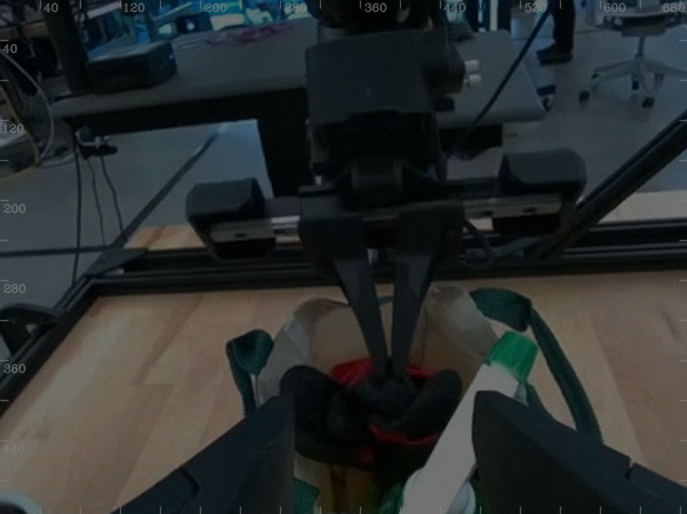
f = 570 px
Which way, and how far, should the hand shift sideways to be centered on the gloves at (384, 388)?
Right by 1.5 centimetres.
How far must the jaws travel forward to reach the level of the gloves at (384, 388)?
~12.9 centimetres.
